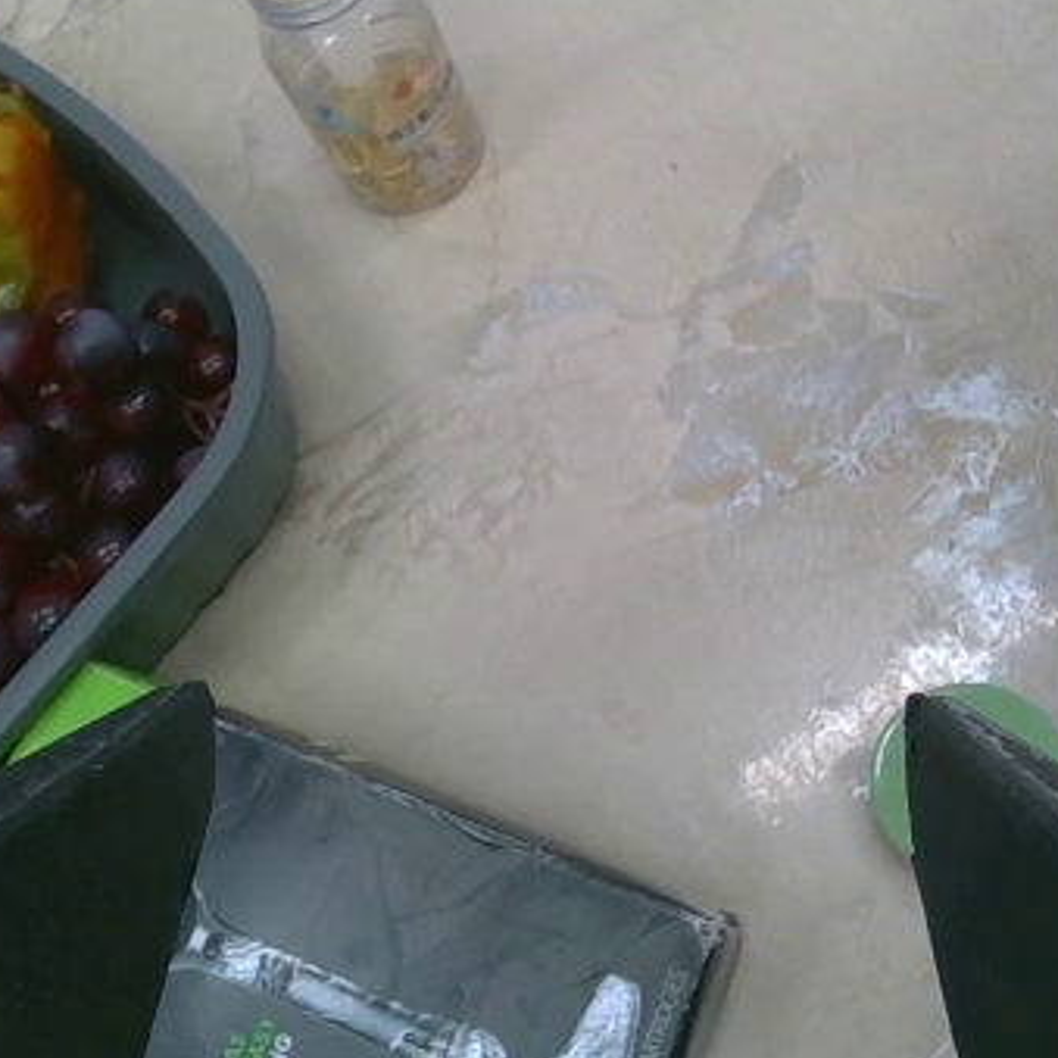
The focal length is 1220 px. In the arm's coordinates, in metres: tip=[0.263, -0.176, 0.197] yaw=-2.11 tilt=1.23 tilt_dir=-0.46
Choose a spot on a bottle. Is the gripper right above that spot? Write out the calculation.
Bottle: at (357, 54)
Where the gripper would land: (732, 872)
Offset right in the image ≈ -0.089 m
Offset up in the image ≈ 0.216 m
Image right, in the arm's axes = (cos(yaw), sin(yaw)) = (cos(-2.11), sin(-2.11)) = (-0.513, -0.858)
Image up, in the arm's axes = (-sin(yaw), cos(yaw)) = (0.858, -0.513)
Move = offset right × image right + offset up × image up = -0.089 × (-0.513, -0.858) + 0.216 × (0.858, -0.513) = (0.231, -0.034) m
Goal = tip + move = (0.263, -0.176) + (0.231, -0.034) = (0.494, -0.210) m
Distance to move = √(0.231² + (-0.034)²) = 0.233 m
Lined up (within 0.02 m)? 0.233 ≥ 0.02, so no
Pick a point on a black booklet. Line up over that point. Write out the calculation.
Black booklet: at (432, 1025)
Where the gripper would land: (732, 872)
Offset right in the image ≈ -0.062 m
Offset up in the image ≈ -0.037 m
Image right, in the arm's axes = (cos(yaw), sin(yaw)) = (cos(-2.11), sin(-2.11)) = (-0.513, -0.858)
Image up, in the arm's axes = (-sin(yaw), cos(yaw)) = (0.858, -0.513)
Move = offset right × image right + offset up × image up = -0.062 × (-0.513, -0.858) + (-0.037) × (0.858, -0.513) = (0.000, 0.072) m
Goal = tip + move = (0.263, -0.176) + (0.000, 0.072) = (0.263, -0.104) m
Distance to move = √(0.000² + 0.072²) = 0.072 m
Lined up already (within 0.02 m)? 0.072 ≥ 0.02, so no
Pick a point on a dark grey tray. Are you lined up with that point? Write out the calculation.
Dark grey tray: at (182, 541)
Where the gripper would land: (732, 872)
Offset right in the image ≈ -0.132 m
Offset up in the image ≈ 0.078 m
Image right, in the arm's axes = (cos(yaw), sin(yaw)) = (cos(-2.11), sin(-2.11)) = (-0.513, -0.858)
Image up, in the arm's axes = (-sin(yaw), cos(yaw)) = (0.858, -0.513)
Move = offset right × image right + offset up × image up = -0.132 × (-0.513, -0.858) + 0.078 × (0.858, -0.513) = (0.135, 0.073) m
Goal = tip + move = (0.263, -0.176) + (0.135, 0.073) = (0.398, -0.103) m
Distance to move = √(0.135² + 0.073²) = 0.153 m
Lined up (within 0.02 m)? 0.153 ≥ 0.02, so no
